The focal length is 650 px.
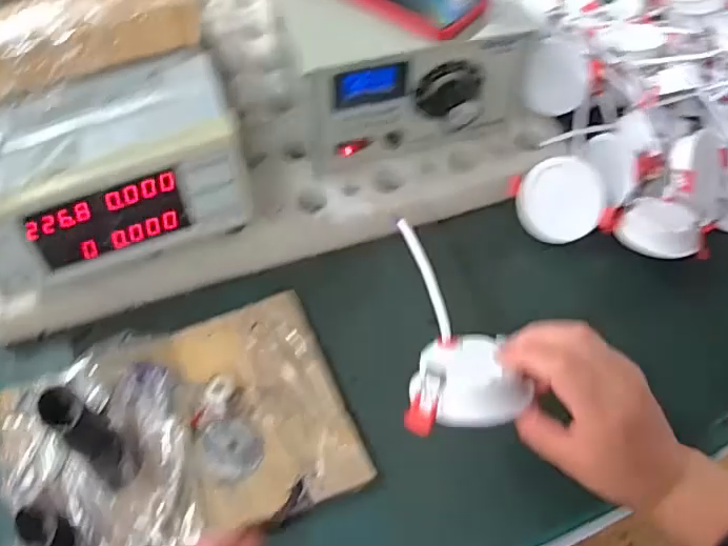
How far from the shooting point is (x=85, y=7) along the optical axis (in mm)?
457

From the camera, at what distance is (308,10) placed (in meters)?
0.49

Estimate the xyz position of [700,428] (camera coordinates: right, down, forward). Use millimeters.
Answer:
(259, 129, 448)

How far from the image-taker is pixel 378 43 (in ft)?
1.54

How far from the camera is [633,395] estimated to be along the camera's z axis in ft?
1.09

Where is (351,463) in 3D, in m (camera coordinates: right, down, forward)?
(-0.012, 0.137, 0.451)

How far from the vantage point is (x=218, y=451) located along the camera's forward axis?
0.45 m

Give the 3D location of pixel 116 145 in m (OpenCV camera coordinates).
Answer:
(-0.174, -0.083, 0.420)

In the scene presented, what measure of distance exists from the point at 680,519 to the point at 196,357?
0.36 metres

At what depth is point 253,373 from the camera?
48.7 cm

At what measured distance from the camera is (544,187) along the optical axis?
0.54 m

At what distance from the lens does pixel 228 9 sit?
27.19 inches

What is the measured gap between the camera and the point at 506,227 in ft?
1.84
